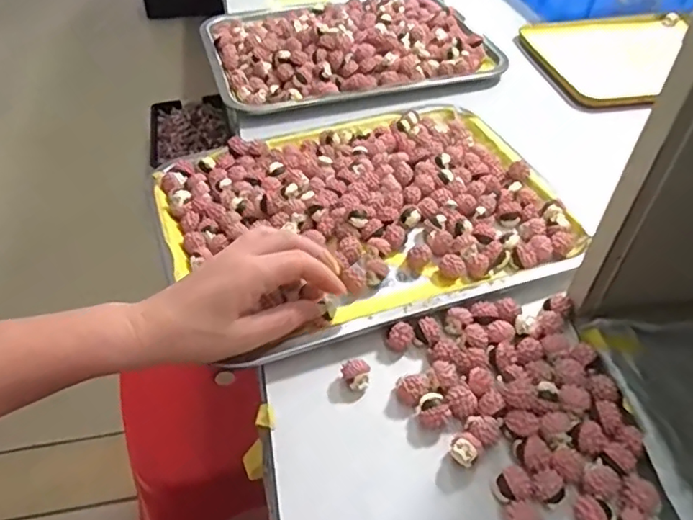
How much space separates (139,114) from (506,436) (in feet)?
7.443

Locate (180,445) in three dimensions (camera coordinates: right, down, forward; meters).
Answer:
(-0.204, 0.229, 0.687)

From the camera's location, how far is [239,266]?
0.367 meters

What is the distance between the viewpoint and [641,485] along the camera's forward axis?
13.54 inches

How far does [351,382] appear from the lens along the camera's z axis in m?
0.388

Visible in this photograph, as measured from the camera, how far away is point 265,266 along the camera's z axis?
1.225 ft

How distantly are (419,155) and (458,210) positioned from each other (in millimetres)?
86

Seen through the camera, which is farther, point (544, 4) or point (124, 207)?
point (124, 207)

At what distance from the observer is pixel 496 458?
0.365m

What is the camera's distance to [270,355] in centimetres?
39.2

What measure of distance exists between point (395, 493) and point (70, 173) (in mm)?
2316

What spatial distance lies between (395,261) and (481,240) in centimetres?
7.5

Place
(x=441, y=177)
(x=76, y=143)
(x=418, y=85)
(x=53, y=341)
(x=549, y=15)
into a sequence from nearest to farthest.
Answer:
(x=53, y=341), (x=441, y=177), (x=418, y=85), (x=549, y=15), (x=76, y=143)

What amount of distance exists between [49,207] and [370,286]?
2.243m

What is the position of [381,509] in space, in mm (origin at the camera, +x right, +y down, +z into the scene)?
(21, 151, 346)

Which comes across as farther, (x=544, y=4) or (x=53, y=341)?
(x=544, y=4)

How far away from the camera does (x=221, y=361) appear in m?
0.379

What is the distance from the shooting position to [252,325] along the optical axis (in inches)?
14.87

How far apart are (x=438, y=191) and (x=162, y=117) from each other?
1573 millimetres

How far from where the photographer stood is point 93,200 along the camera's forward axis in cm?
233.9

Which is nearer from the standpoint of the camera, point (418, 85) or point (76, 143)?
point (418, 85)

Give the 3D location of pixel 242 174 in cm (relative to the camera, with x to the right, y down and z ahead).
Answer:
(-10.0, -8.2, 54.0)

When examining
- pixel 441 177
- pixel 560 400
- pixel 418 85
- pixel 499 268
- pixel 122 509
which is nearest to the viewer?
pixel 560 400
